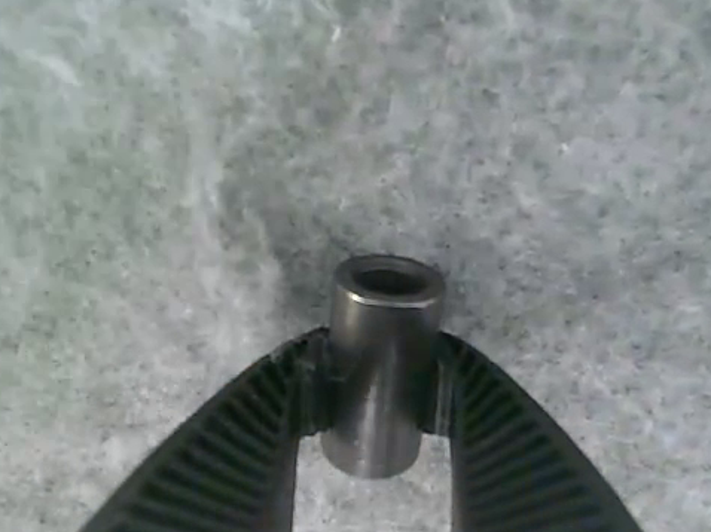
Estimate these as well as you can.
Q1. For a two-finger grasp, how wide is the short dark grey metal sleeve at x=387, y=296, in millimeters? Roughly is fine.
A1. 17

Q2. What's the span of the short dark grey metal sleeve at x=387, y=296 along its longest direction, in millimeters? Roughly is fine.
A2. 40

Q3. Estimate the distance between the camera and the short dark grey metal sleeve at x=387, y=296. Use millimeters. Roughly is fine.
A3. 108

